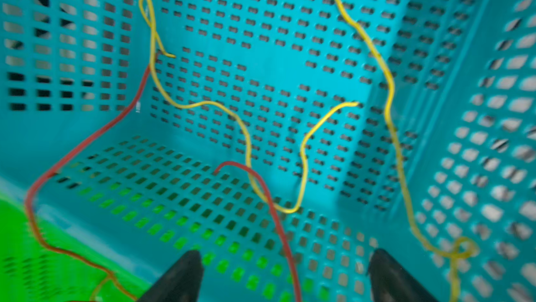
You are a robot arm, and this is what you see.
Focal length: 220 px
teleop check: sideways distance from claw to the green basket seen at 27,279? 277 mm to the left
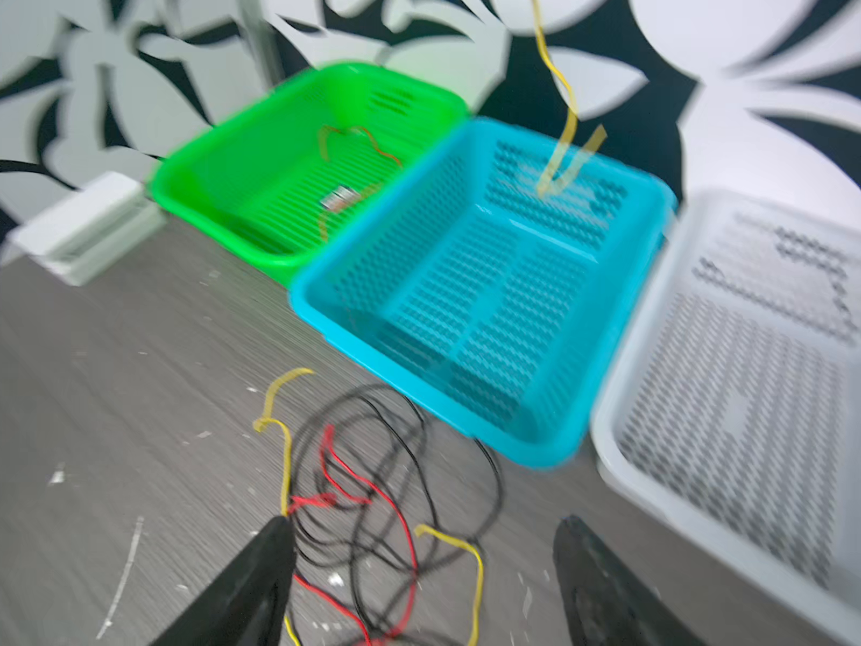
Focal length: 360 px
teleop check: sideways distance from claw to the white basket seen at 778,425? 336 mm to the right
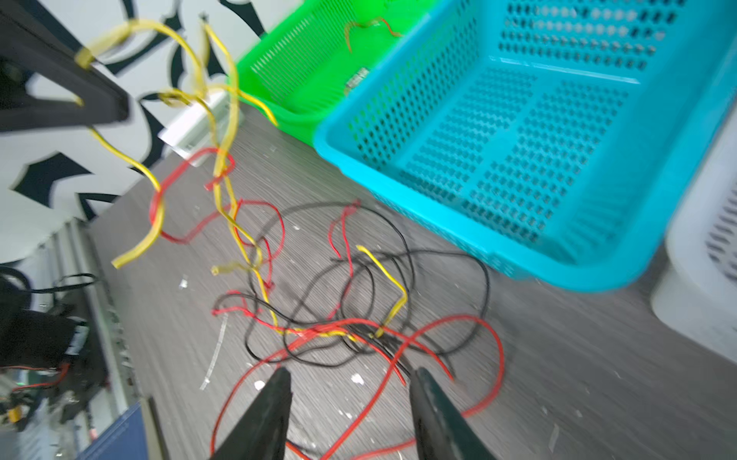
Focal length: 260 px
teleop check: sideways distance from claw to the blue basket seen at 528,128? 205 mm to the right
